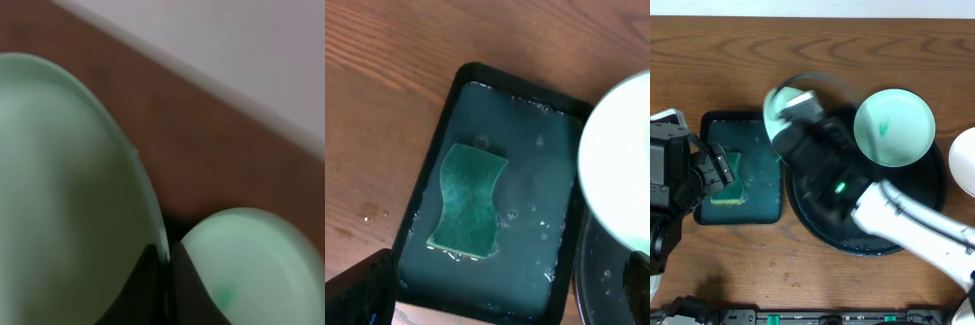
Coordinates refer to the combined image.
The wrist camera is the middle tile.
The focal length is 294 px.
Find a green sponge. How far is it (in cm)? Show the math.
Pixel: (468, 200)
Endpoints: (459, 252), (478, 148)
Size in the image = sqrt((478 - 459)^2 + (252 - 148)^2) = 106 px
True size: about 11.4 cm
Distance from the camera = focal length * true size / size in the image = 294 * 11.4 / 106 = 31.6 cm
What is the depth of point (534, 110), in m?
0.39
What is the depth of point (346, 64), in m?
0.35
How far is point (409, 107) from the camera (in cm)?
35.6
